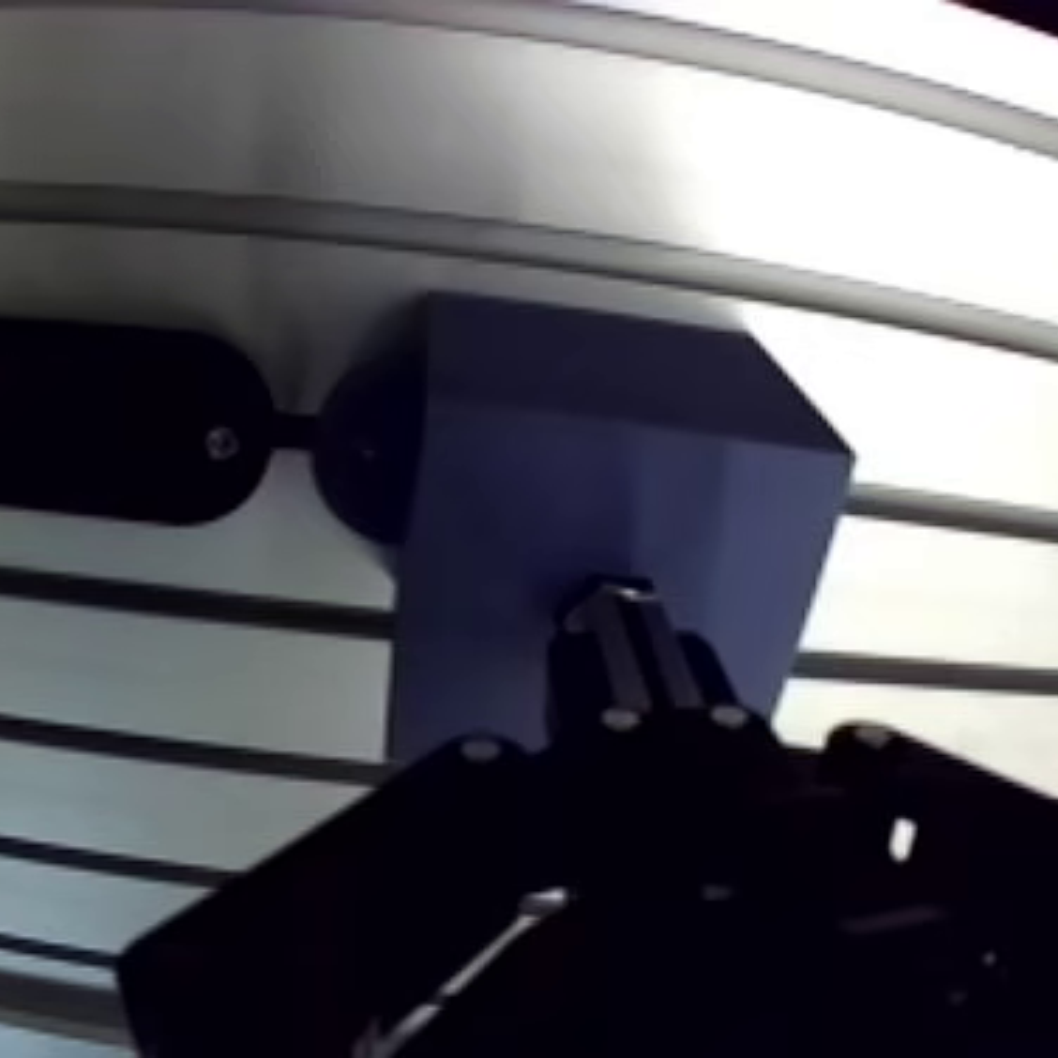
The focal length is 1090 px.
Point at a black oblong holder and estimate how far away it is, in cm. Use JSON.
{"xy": [63, 417], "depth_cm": 23.3}
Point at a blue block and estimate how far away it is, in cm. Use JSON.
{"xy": [597, 507], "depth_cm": 18.0}
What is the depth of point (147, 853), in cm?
31.4
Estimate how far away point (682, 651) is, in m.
0.159
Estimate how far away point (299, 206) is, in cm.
23.0
